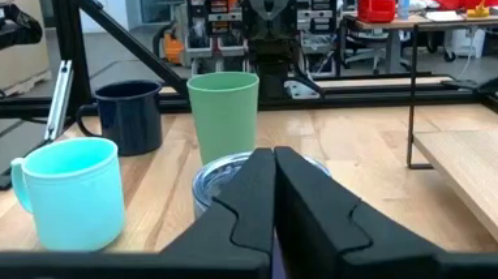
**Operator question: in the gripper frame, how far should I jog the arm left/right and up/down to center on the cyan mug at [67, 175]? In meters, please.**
Left: 0.148 m and down: 0.136 m.

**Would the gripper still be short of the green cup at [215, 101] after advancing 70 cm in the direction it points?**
Nope.

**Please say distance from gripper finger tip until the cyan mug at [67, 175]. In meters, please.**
Roughly 0.291 m.

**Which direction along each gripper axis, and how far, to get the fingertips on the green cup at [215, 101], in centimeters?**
Left: 2.7 cm, down: 11.8 cm and forward: 33.7 cm.

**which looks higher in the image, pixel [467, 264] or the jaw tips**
The jaw tips.

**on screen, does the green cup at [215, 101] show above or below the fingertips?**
Above.

